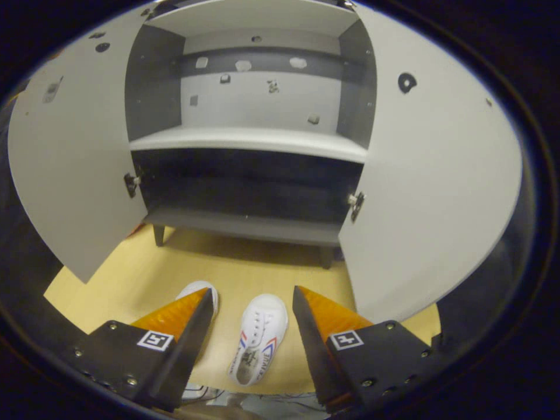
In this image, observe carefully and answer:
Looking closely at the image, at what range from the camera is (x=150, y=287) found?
0.36 meters

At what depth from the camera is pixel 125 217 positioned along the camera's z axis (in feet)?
1.02

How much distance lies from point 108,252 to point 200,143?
1.039 ft

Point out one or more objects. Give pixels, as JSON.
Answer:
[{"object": "white shoe", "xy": [257, 338]}]

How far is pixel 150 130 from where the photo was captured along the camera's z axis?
1.094ft

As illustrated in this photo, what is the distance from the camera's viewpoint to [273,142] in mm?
278

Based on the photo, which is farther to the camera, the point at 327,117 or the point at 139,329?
the point at 327,117

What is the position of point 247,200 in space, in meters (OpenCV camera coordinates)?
(-0.088, -0.028, 0.504)

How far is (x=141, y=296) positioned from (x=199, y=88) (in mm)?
669

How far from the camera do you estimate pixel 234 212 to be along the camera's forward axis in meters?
0.46

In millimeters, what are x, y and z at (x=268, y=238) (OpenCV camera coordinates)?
(-24, 71, 398)

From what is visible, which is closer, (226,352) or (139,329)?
(139,329)

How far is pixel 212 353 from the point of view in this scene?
25.5cm

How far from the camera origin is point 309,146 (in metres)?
0.29

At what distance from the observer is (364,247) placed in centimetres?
28.9

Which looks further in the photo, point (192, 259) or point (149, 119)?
point (192, 259)

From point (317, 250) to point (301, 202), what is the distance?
0.591ft

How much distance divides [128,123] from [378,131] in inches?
18.37
